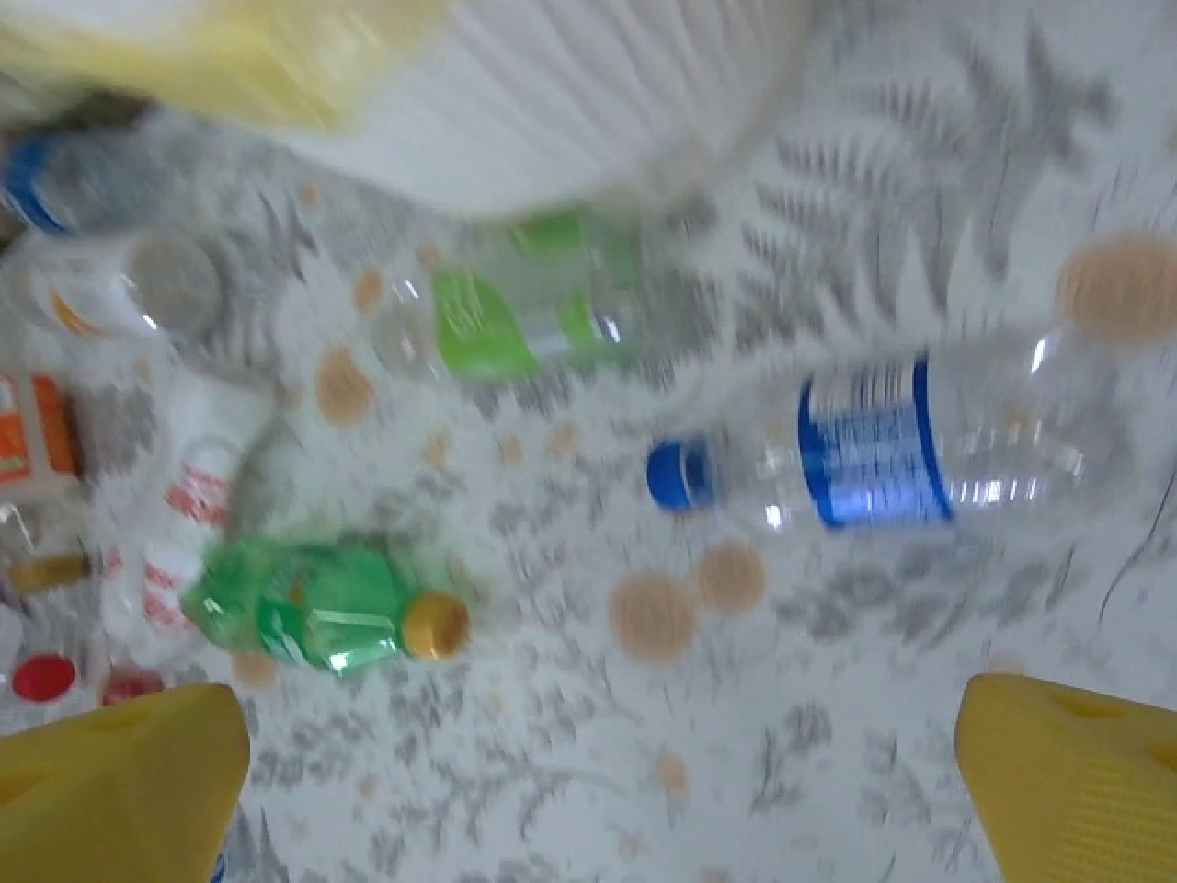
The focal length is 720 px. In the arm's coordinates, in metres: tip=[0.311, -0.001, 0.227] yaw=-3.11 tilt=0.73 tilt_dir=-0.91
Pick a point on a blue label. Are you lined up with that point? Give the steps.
Blue label: pixel (865, 427)
Going straight down, the gripper lands at: (849, 589)
Error right in the image ≈ 0.018 m
Error up in the image ≈ 0.054 m
Image right, in the arm's axes = (cos(yaw), sin(yaw)) = (cos(-3.11), sin(-3.11)) = (-1.000, -0.032)
Image up, in the arm's axes = (-sin(yaw), cos(yaw)) = (0.032, -1.000)
Move = error right × image right + error up × image up = 0.018 × (-1.000, -0.032) + 0.054 × (0.032, -1.000) = (-0.016, -0.055) m
Goal = tip + move = (0.311, -0.001) + (-0.016, -0.055) = (0.295, -0.056) m
Length of the move = √((-0.016)² + (-0.055)²) = 0.057 m
Lined up (within 0.02 m)? 0.057 ≥ 0.02, so no
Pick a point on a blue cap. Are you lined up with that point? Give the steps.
Blue cap: pixel (675, 468)
Going straight down, the gripper lands at: (849, 589)
Error right in the image ≈ -0.056 m
Error up in the image ≈ 0.048 m
Image right, in the arm's axes = (cos(yaw), sin(yaw)) = (cos(-3.11), sin(-3.11)) = (-1.000, -0.032)
Image up, in the arm's axes = (-sin(yaw), cos(yaw)) = (0.032, -1.000)
Move = error right × image right + error up × image up = -0.056 × (-1.000, -0.032) + 0.048 × (0.032, -1.000) = (0.058, -0.046) m
Goal = tip + move = (0.311, -0.001) + (0.058, -0.046) = (0.369, -0.047) m
Length of the move = √(0.058² + (-0.046)²) = 0.074 m
Lined up (within 0.02 m)? 0.074 ≥ 0.02, so no
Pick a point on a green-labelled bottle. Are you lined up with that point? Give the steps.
Green-labelled bottle: pixel (333, 607)
Going straight down, the gripper lands at: (849, 589)
Error right in the image ≈ -0.218 m
Error up in the image ≈ -0.008 m
Image right, in the arm's axes = (cos(yaw), sin(yaw)) = (cos(-3.11), sin(-3.11)) = (-1.000, -0.032)
Image up, in the arm's axes = (-sin(yaw), cos(yaw)) = (0.032, -1.000)
Move = error right × image right + error up × image up = -0.218 × (-1.000, -0.032) + (-0.008) × (0.032, -1.000) = (0.218, 0.015) m
Goal = tip + move = (0.311, -0.001) + (0.218, 0.015) = (0.529, 0.014) m
Length of the move = √(0.218² + 0.015²) = 0.219 m
Lined up (within 0.02 m)? 0.219 ≥ 0.02, so no
